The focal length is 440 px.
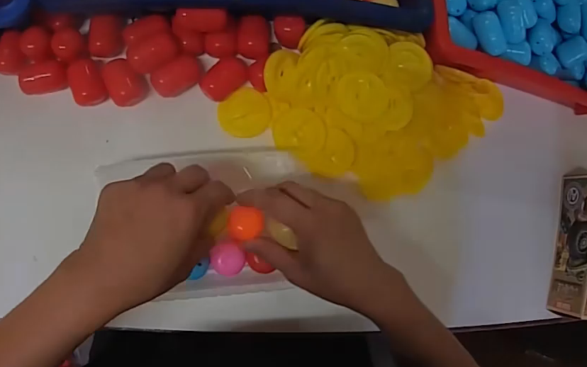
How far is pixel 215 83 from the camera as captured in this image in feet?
1.309

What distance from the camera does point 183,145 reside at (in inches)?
16.00

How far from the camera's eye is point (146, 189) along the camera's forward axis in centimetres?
27.2

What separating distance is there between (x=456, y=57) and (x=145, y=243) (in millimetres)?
351

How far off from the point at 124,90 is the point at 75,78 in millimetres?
50

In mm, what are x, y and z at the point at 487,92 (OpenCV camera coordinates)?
(235, -112, 481)

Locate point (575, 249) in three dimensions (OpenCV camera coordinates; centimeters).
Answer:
(37.4, 7.1, 48.0)

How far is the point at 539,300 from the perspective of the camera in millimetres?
506

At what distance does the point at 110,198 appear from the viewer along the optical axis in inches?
10.61

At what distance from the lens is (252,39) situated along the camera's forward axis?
408 mm

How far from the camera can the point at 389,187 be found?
454 mm

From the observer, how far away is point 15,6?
304 millimetres

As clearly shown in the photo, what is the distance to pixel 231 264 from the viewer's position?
36.8 centimetres

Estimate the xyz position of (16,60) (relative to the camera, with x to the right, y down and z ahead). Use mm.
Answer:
(-256, -127, 345)
